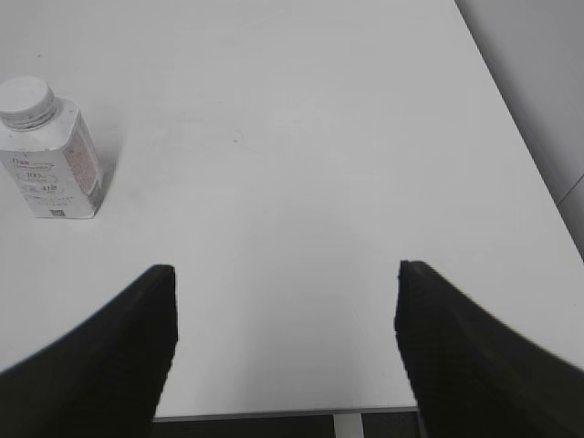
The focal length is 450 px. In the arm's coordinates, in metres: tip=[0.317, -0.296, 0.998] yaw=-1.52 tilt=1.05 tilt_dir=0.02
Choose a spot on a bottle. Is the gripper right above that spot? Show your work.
Bottle: at (47, 152)
Spot straight below the gripper: (265, 436)
Error right in the image ≈ -0.166 m
Error up in the image ≈ 0.178 m
Image right, in the arm's axes = (cos(yaw), sin(yaw)) = (cos(-1.52), sin(-1.52)) = (0.051, -0.999)
Image up, in the arm's axes = (-sin(yaw), cos(yaw)) = (0.999, 0.051)
Move = error right × image right + error up × image up = -0.166 × (0.051, -0.999) + 0.178 × (0.999, 0.051) = (0.169, 0.175) m
Goal = tip + move = (0.317, -0.296) + (0.169, 0.175) = (0.486, -0.121) m
Length of the move = √(0.169² + 0.175²) = 0.243 m
Lined up (within 0.02 m)? 0.243 ≥ 0.02, so no
